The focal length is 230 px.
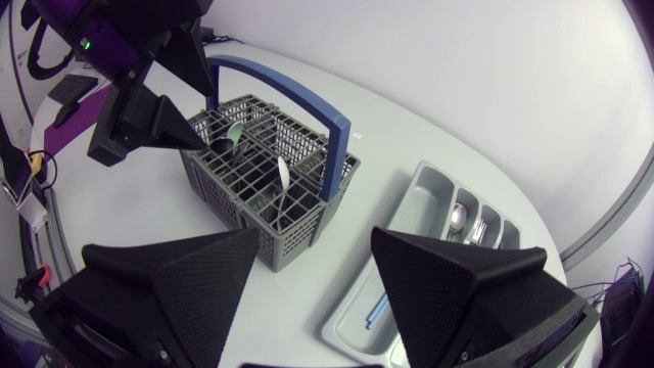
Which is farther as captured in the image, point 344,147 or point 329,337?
point 329,337

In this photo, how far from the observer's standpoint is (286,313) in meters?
0.254

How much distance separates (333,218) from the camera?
367mm

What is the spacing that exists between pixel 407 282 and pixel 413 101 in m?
0.711

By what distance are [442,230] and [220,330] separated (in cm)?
34.1

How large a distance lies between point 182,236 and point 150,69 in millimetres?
733

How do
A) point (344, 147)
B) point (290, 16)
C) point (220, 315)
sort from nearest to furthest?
1. point (220, 315)
2. point (344, 147)
3. point (290, 16)

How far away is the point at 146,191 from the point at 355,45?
0.699 metres

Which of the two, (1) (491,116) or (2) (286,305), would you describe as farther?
(1) (491,116)

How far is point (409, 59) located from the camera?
23.65 inches

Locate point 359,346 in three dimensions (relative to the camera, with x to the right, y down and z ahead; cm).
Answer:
(5.3, 22.0, 23.2)

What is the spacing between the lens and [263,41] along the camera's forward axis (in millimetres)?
839

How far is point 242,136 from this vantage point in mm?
284

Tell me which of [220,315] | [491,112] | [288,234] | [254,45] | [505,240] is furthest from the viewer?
[254,45]

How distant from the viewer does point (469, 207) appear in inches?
15.20

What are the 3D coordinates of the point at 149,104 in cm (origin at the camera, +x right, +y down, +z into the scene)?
(-10.3, -4.2, 11.1)

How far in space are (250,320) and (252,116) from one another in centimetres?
28.0

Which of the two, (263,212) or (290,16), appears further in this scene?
(290,16)

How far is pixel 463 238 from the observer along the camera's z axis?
348mm

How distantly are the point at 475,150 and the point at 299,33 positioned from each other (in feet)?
2.399

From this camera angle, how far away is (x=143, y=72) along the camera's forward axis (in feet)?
0.341

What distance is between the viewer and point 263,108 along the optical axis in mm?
331

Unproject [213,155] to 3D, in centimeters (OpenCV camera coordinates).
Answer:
(-12.2, -1.9, 25.2)
